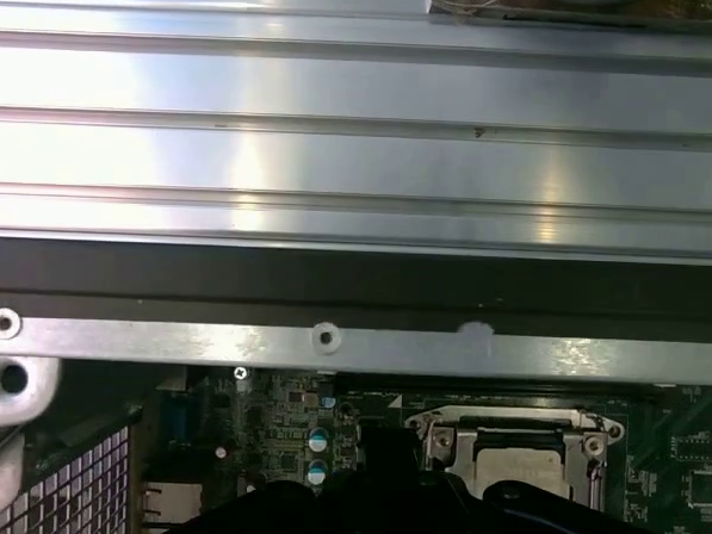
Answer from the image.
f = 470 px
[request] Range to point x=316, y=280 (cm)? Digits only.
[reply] 7.2
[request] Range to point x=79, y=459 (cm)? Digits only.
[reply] 15.5
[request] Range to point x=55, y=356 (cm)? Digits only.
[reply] 7.5
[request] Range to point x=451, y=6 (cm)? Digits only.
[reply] 24.2
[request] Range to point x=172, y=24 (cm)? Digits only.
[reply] 25.1
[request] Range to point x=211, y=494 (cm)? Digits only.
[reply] 20.9
